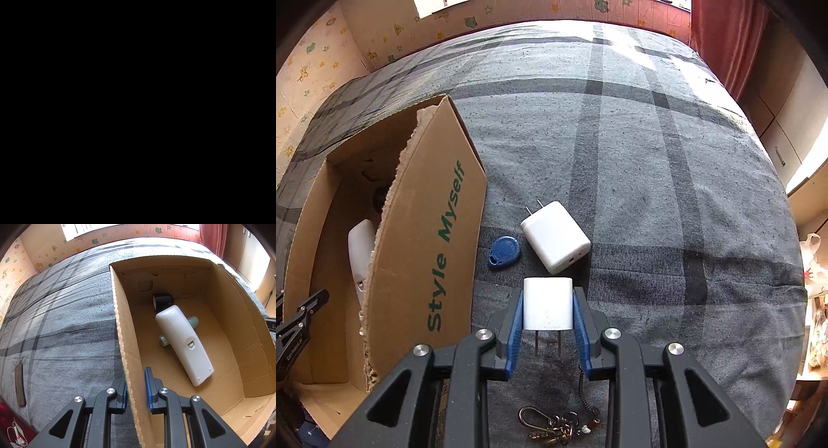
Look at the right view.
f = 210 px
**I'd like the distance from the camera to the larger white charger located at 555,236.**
17 cm.

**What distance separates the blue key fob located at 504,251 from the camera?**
19 cm.

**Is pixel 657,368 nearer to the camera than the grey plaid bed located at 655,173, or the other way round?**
Pixel 657,368.

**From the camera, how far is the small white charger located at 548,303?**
10 cm.

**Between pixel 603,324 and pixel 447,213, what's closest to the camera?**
Pixel 603,324.

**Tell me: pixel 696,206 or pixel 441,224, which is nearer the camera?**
Pixel 441,224.

